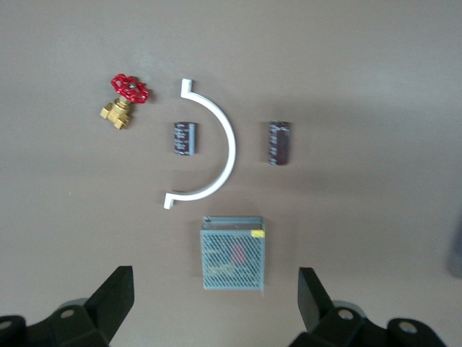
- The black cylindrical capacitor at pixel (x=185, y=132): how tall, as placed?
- 28 mm
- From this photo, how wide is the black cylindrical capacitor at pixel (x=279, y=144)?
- 29 mm
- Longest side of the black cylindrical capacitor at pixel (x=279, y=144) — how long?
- 62 mm
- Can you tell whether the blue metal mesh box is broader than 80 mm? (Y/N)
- Y
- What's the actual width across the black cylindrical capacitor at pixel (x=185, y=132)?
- 29 mm
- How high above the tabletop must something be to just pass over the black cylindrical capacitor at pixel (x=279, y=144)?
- 27 mm
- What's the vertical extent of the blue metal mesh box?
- 40 mm
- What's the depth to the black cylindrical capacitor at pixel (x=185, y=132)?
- 401 mm
